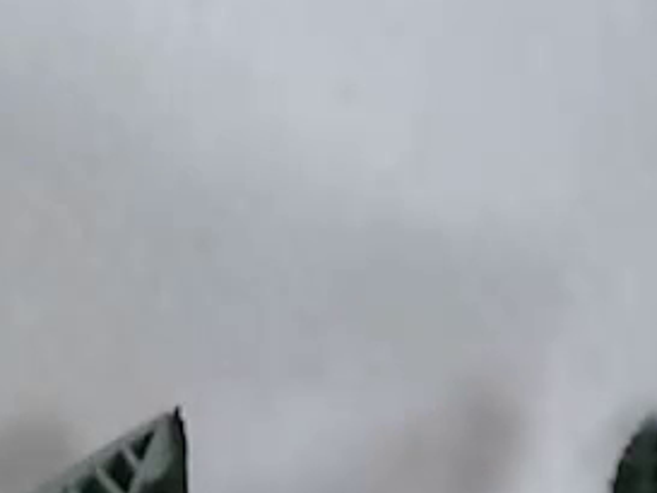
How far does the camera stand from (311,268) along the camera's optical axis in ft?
0.464

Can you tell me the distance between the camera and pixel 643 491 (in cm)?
11.2

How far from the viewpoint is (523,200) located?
0.145 m

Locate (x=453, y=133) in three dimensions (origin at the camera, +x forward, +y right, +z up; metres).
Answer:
(0.144, 0.016, 0.015)

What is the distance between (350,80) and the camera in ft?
0.468

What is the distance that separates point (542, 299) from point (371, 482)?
3.3 centimetres

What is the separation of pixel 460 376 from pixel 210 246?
0.121 feet

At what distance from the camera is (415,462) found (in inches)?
5.61

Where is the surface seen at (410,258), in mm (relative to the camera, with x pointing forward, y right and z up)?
(143, 11, -2)

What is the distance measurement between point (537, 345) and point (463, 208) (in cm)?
2.0

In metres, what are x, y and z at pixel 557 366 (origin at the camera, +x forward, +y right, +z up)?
(0.145, 0.030, -0.016)

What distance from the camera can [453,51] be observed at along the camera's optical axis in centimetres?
14.4

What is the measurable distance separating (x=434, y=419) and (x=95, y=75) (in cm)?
6.3

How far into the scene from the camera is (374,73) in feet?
0.469

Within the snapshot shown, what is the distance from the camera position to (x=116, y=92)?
0.139 m

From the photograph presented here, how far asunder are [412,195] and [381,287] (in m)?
0.013

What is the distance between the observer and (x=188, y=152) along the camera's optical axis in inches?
5.50

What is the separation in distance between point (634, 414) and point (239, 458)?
0.170ft
